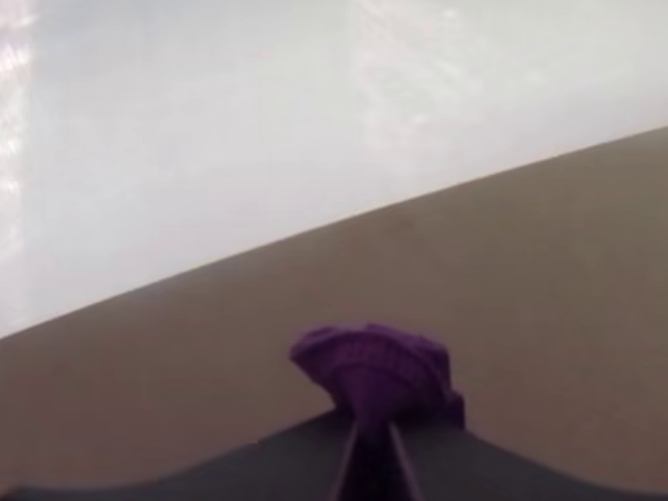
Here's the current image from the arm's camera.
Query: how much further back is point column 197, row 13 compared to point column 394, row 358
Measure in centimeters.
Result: 20.2 cm
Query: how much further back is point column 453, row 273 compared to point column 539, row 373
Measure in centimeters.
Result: 4.3 cm
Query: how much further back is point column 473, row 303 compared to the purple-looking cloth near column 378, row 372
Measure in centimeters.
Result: 14.9 cm
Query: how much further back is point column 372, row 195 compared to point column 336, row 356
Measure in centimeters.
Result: 34.9 cm
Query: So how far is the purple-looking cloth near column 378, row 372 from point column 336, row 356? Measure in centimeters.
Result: 1.0 cm
